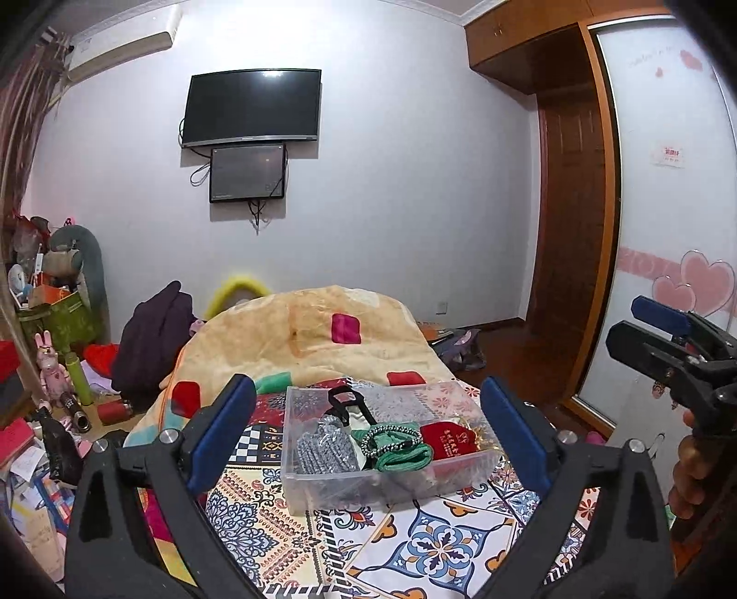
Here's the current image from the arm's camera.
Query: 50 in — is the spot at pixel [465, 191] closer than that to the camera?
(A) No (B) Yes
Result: A
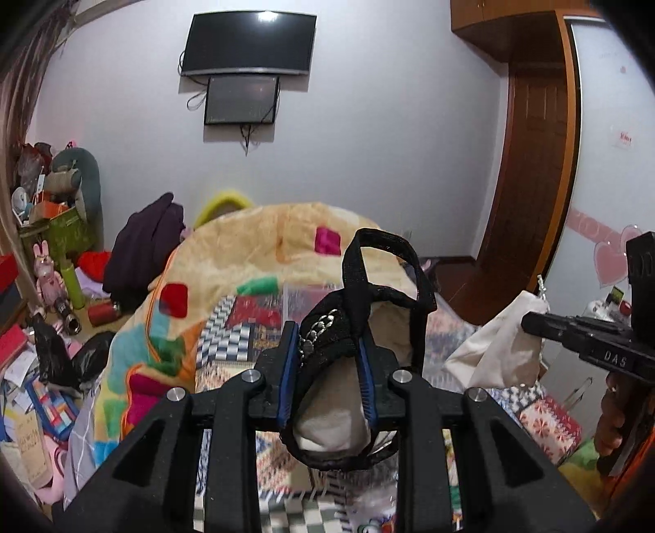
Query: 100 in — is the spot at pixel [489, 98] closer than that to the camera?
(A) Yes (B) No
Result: A
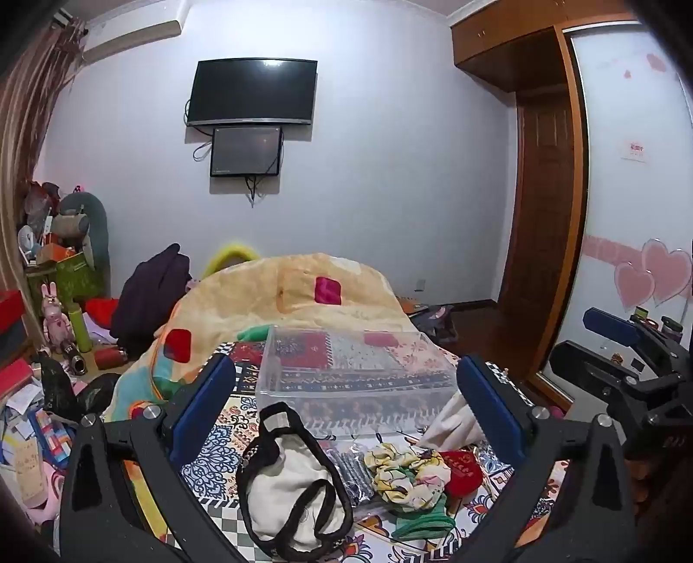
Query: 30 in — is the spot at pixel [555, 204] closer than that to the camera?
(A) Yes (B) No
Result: B
